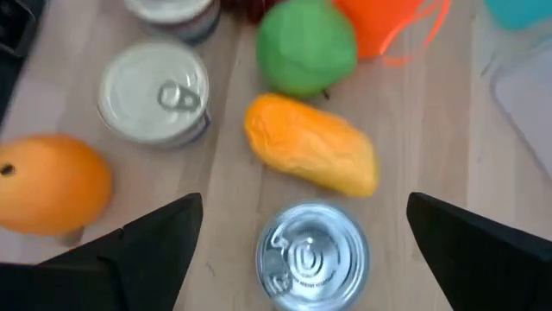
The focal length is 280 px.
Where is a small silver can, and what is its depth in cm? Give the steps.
Pixel: (312, 254)
Endpoints: (256, 255), (368, 255)
Size in the image = 368 - 256 = 112 px
Actual size ≈ 8.4 cm
Distance from the camera = focal length × actual size / size in the image = 280 × 8.4 / 112 = 21.0 cm
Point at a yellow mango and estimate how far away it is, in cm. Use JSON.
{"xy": [313, 155], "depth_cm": 20.3}
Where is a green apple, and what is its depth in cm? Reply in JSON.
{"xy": [307, 48], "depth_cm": 19.5}
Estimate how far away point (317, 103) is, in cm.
26.3
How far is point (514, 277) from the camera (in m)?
0.063
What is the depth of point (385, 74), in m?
0.273
